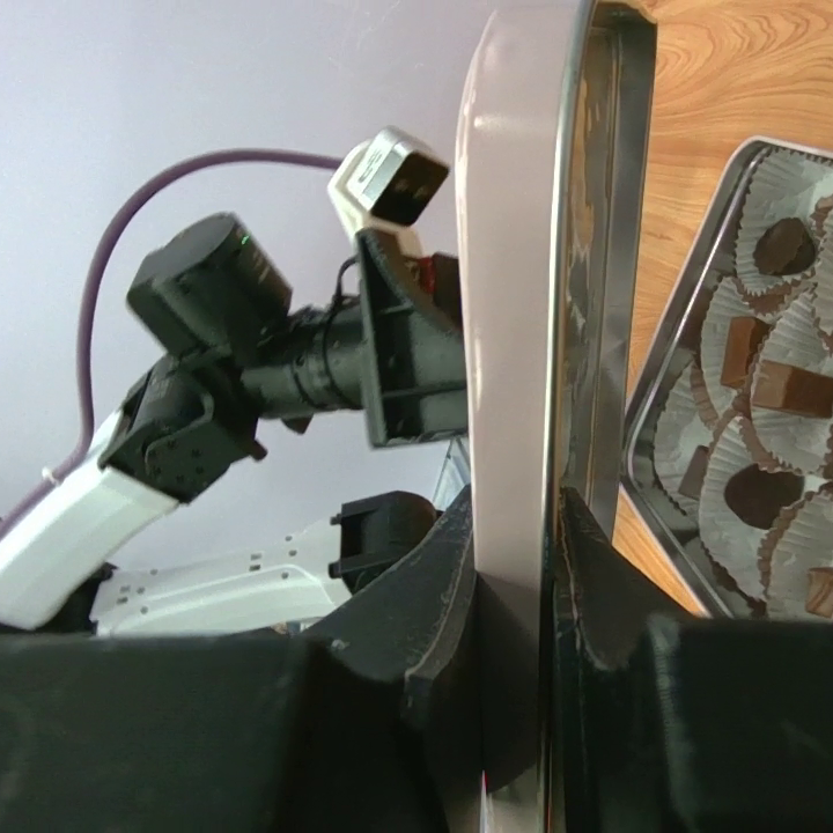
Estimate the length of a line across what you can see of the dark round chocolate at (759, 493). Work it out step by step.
Actual size ≈ 2.8 cm
Endpoints: (737, 516), (781, 472)
Apparent size = √((781 - 737)² + (516 - 472)²) = 62 px
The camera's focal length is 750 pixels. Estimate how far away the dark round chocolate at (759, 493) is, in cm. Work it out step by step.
Distance = focal length · actual size / apparent size = 750 · 2.8 / 62 = 33.9 cm
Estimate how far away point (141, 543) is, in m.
0.849
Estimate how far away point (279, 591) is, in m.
0.540
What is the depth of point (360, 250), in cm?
33.3
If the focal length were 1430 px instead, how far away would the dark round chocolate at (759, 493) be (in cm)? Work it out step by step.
Distance = focal length · actual size / apparent size = 1430 · 2.8 / 62 = 64.6 cm
